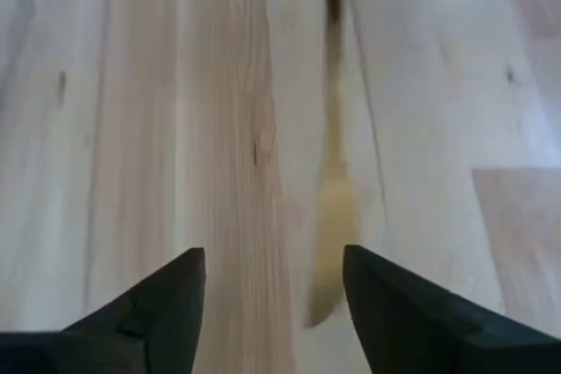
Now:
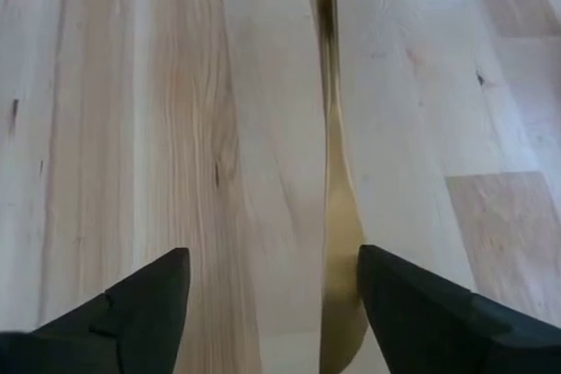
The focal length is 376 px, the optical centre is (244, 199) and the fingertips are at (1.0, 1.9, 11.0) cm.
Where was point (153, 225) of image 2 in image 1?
[193, 203]
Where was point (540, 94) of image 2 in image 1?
out of view
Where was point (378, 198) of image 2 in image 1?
[407, 186]
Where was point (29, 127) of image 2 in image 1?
[76, 101]
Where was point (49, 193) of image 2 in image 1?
[94, 171]
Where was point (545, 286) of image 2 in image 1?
[560, 279]
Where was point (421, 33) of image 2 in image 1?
[454, 29]
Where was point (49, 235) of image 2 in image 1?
[93, 211]
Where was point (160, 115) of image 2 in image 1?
[201, 99]
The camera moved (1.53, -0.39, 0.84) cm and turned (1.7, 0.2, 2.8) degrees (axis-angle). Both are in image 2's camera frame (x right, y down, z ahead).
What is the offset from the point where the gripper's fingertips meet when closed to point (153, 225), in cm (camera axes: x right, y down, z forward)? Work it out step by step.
Match in image 1: (193, 203)
Lens distortion: small
Without the rotation = (193, 203) rotated by (-1.7, -0.2, -2.8) degrees = (192, 217)
Parallax in x = 192 − 153 = 39 px
Pixels from centre = 192 − 244 = -52 px
Depth = (focal length × move right − pixels from centre × move ahead) / parallax = (376 × 1.53 − (-52) × 0.84) / 39 = (575.28 − (-43.68)) / 39 = 618.96 / 39 = 15.9 cm
Right of the camera = (x − centre x) × depth / focal length = (153 − 244) × 15.9 / 376 = -3.8 cm
Down from the camera = (y − centre y) × depth / focal length = (225 − 199) × 15.9 / 376 = 1.1 cm
From the fingertips = (right, down, depth) − fingertips = (-3.8, 1.1, 15.9) − (1.0, 1.9, 11.0) = (-4.8, -0.8, 4.9) cm
Between the fingers? no
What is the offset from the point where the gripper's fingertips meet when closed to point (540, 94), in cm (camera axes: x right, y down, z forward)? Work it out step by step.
Match in image 1: out of view, so can't triangulate
Depth ≈ 19.2 cm
Right of the camera ≈ 15.4 cm
Down from the camera ≈ -5.4 cm
From the fingertips = (right, down, depth) − fingertips = (15.4, -5.4, 19.2) − (1.0, 1.9, 11.0) = (14.4, -7.3, 8.2) cm
Between the fingers? no
